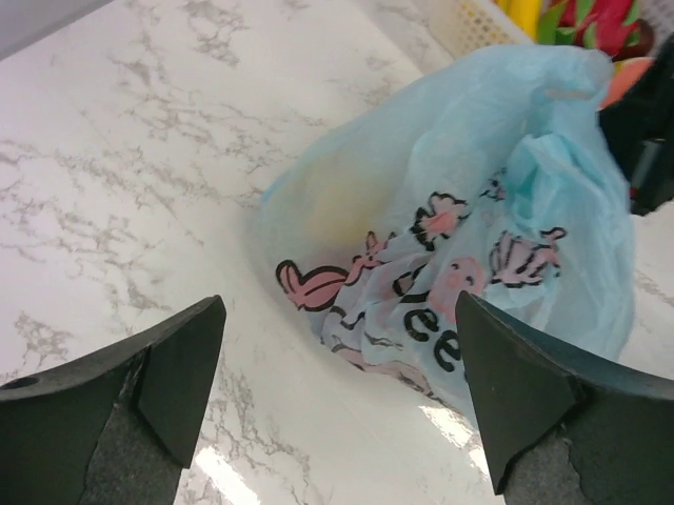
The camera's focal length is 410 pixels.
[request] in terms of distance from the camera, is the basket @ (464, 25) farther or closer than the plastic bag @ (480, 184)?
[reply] farther
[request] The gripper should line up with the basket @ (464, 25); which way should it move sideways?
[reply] right
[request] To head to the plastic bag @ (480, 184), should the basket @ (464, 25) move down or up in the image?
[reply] down
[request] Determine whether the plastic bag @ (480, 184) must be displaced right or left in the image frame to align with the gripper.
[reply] left
